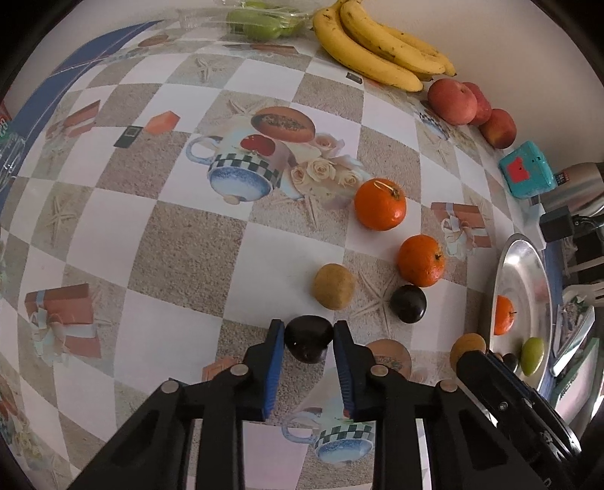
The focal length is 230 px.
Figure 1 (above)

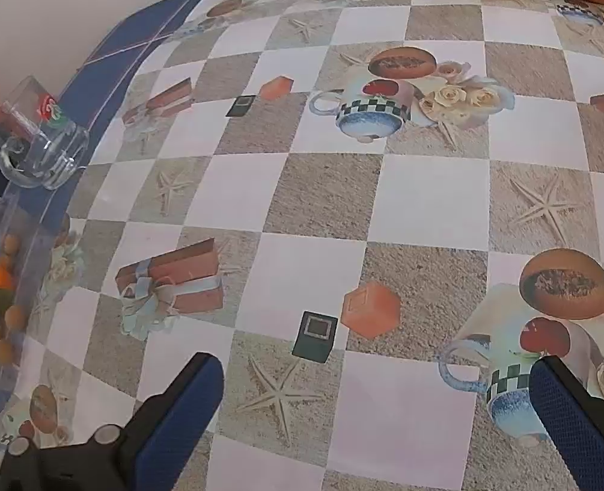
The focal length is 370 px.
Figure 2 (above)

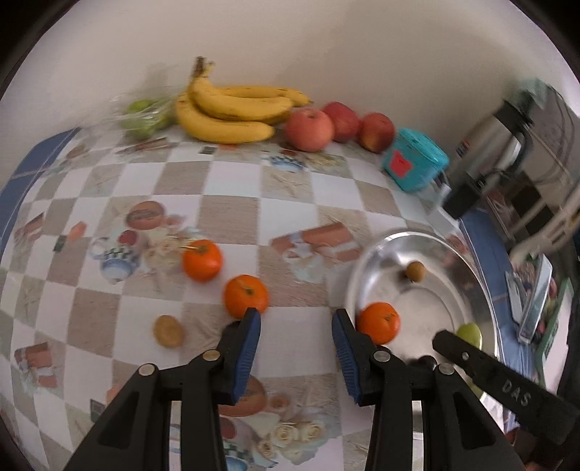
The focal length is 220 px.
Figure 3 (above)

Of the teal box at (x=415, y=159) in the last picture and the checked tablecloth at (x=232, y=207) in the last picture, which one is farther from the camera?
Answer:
the teal box
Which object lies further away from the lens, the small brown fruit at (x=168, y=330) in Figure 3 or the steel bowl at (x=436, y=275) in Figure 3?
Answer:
the steel bowl
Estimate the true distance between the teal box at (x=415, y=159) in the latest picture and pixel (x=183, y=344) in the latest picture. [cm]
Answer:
about 37.0 centimetres
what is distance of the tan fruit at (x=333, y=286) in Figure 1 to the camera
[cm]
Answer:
about 12.4 centimetres
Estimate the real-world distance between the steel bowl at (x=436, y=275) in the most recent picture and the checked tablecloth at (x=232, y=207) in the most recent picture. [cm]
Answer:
about 26.6 centimetres
